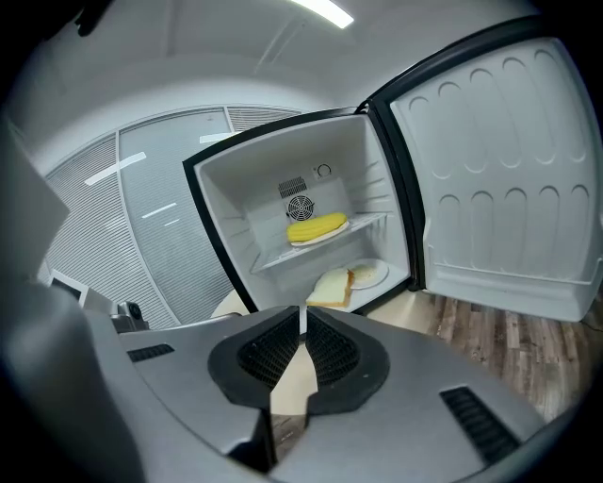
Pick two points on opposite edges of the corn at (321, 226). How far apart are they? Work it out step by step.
Real span ≈ 14.6 cm
Endpoints: (287, 235), (346, 220)
Span in pixels = √((346 - 287)² + (235 - 220)²) = 61 px
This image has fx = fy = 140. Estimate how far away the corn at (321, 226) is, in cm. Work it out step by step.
Depth = focal length × real span / span in pixels = 140 × 14.6 / 61 = 33.5 cm
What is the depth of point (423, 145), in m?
0.17
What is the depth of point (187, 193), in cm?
93.0
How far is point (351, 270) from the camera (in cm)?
41.5
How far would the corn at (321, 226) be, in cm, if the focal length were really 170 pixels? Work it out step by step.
Depth = focal length × real span / span in pixels = 170 × 14.6 / 61 = 40.7 cm
